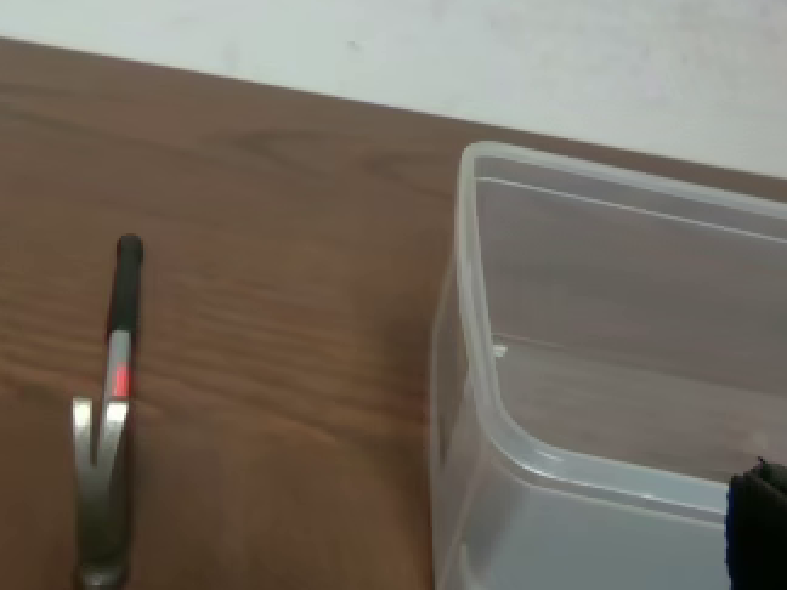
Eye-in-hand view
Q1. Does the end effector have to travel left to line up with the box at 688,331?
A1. no

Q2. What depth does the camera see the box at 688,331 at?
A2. about 39 cm

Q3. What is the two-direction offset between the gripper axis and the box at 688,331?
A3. 17 cm right, then 14 cm down

